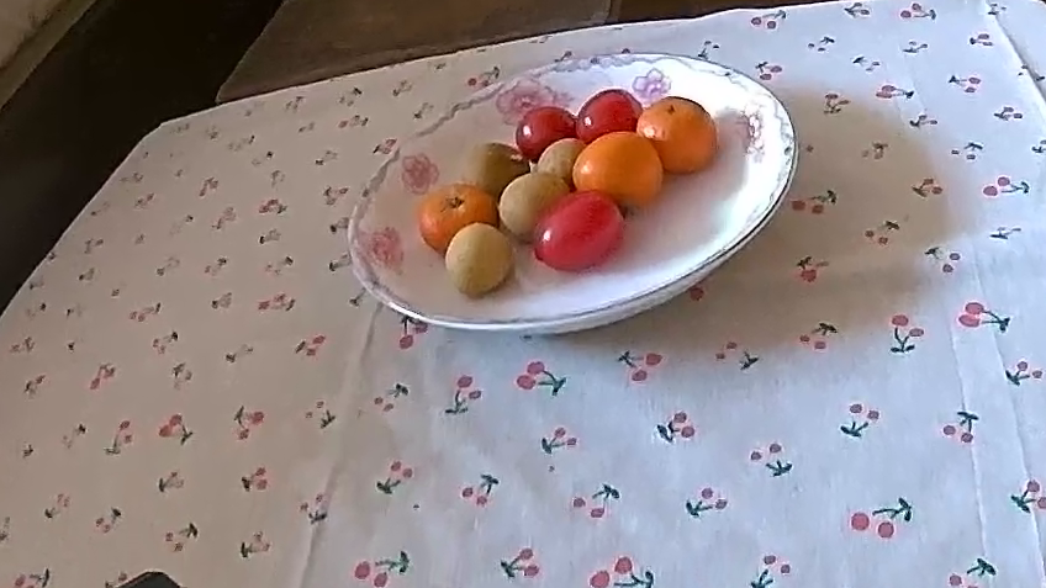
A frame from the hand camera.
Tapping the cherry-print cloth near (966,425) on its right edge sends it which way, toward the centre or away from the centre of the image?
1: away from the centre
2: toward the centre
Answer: 2: toward the centre
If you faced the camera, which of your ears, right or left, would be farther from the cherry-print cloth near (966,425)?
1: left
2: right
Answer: 2: right
